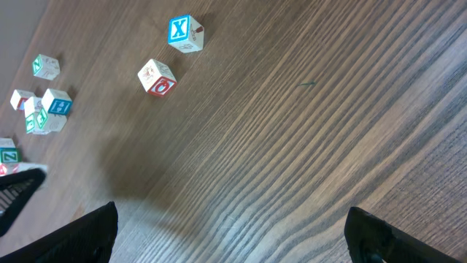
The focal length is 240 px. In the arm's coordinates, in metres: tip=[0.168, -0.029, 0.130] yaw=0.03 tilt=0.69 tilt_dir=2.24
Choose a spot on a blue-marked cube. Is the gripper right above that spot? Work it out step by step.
Blue-marked cube: at (185, 28)
Where the gripper would land: (298, 183)
Offset right in the image ≈ -0.113 m
Offset up in the image ≈ 0.164 m
Image right, in the arm's axes = (cos(yaw), sin(yaw)) = (cos(0.03), sin(0.03)) = (1.000, 0.030)
Image up, in the arm's axes = (-sin(yaw), cos(yaw)) = (-0.030, 1.000)
Move = offset right × image right + offset up × image up = -0.113 × (1.000, 0.030) + 0.164 × (-0.030, 1.000) = (-0.118, 0.161) m
New position = tip + move = (0.168, -0.029) + (-0.118, 0.161) = (0.050, 0.132) m
Length of the move = √((-0.118)² + 0.161²) = 0.200 m
Lined up (within 0.02 m)? 0.200 ≥ 0.02, so no
